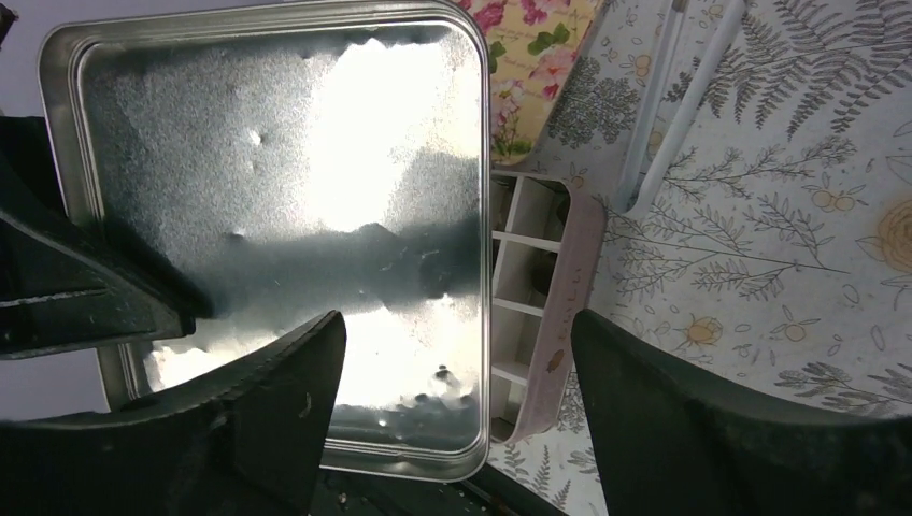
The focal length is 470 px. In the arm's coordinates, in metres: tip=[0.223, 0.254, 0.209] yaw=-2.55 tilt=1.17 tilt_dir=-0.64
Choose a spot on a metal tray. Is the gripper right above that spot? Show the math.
Metal tray: at (270, 129)
Where the gripper would land: (649, 333)
Offset right in the picture ≈ -0.068 m
Offset up in the picture ≈ 0.075 m
Picture right, in the arm's axes = (cos(yaw), sin(yaw)) = (cos(-2.55), sin(-2.55)) = (-0.830, -0.558)
Picture up, in the arm's axes = (-sin(yaw), cos(yaw)) = (0.558, -0.830)
Move = offset right × picture right + offset up × picture up = -0.068 × (-0.830, -0.558) + 0.075 × (0.558, -0.830) = (0.098, -0.024) m
Target = tip + move = (0.223, 0.254) + (0.098, -0.024) = (0.321, 0.230) m
Distance to move = √(0.098² + (-0.024)²) = 0.101 m
Lined up (within 0.02 m)? 0.101 ≥ 0.02, so no
